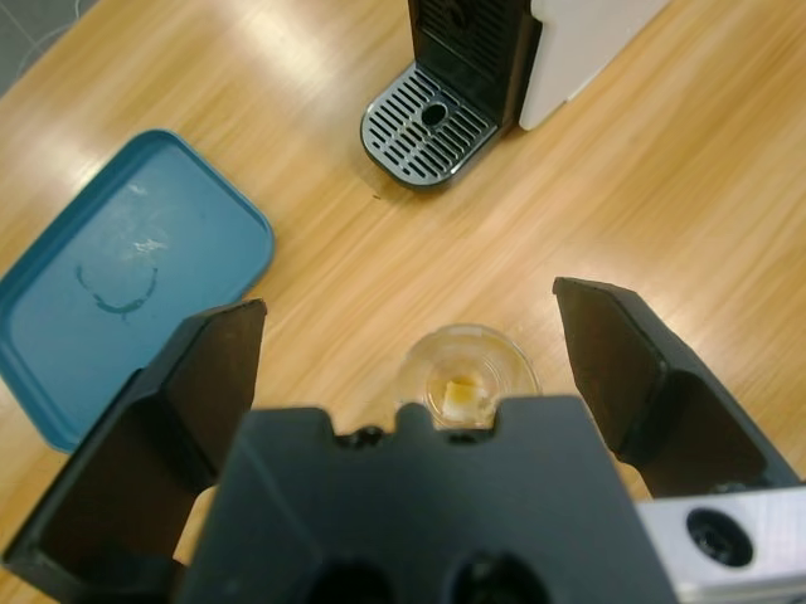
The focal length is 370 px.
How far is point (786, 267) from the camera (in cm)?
25.1
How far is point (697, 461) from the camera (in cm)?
7.0
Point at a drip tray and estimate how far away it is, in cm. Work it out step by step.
Position in the image: (421, 132)
Edges: (377, 97), (463, 166)
Size in the image = √((463 − 377)² + (166 − 97)²) = 110 px
Real size ≈ 8.3 cm
Depth = focal length × real size / size in the image = 370 × 8.3 / 110 = 27.9 cm
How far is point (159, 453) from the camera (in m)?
0.074
